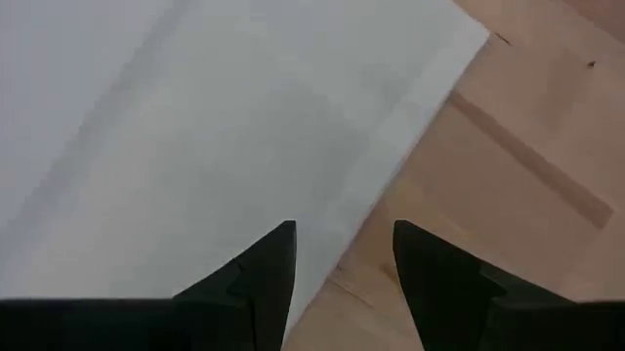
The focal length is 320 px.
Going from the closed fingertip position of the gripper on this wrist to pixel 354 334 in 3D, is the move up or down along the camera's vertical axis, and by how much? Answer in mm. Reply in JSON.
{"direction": "down", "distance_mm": 44}

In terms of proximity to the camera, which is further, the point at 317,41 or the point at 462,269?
the point at 317,41

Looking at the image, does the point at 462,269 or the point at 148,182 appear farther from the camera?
the point at 148,182

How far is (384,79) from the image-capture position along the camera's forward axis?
0.427 ft

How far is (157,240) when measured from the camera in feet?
0.419

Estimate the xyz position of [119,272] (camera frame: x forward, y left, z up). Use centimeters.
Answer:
(12.7, 7.9, -3.8)

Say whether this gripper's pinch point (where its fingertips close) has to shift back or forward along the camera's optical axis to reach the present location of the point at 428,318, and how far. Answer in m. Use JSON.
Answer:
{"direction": "back", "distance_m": 0.028}

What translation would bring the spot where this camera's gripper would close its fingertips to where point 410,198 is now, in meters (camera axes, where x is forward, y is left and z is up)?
(0.018, -0.028, 0.010)

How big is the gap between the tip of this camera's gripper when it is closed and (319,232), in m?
0.020

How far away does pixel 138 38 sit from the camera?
0.133 m

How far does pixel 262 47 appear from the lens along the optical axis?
5.19 inches

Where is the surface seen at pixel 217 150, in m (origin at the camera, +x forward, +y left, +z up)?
(0.130, 0.040, 0.011)

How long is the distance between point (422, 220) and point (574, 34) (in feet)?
0.327

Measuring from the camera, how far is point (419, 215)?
0.127 meters

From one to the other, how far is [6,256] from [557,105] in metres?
0.233

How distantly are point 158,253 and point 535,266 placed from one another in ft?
0.494

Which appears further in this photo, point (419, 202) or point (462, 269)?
point (419, 202)

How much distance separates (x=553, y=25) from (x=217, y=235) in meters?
0.163

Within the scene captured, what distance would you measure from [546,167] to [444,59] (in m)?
0.060

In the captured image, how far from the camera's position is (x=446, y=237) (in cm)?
12.6

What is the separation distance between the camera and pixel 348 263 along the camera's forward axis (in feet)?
0.414

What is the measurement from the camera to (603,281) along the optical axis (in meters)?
0.124

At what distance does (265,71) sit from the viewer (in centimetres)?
13.1

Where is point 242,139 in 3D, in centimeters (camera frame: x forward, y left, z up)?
(13.0, 2.9, 1.6)

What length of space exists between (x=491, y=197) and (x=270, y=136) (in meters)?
0.093
